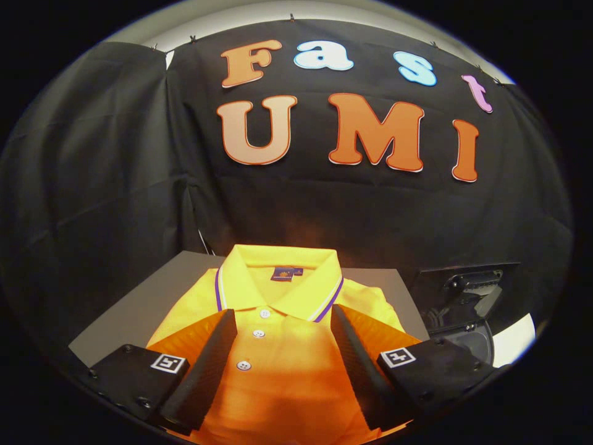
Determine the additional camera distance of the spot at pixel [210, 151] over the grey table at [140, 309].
52.2 centimetres.
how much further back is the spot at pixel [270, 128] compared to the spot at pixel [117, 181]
20.7 centimetres.
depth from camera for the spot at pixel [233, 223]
85.9 centimetres.
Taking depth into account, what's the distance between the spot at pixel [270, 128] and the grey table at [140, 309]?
72.5 centimetres.
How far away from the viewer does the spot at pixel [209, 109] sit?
63.4 centimetres.
